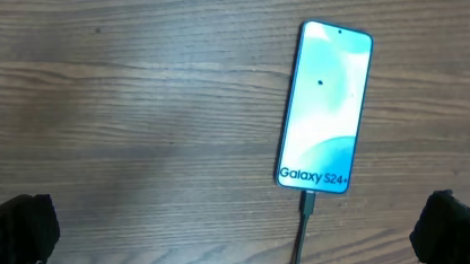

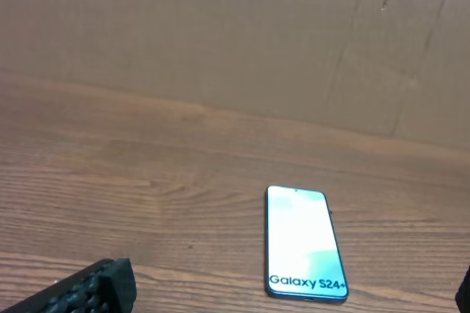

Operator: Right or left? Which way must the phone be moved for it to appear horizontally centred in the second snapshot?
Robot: Left.
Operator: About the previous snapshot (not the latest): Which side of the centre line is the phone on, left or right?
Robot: Right.
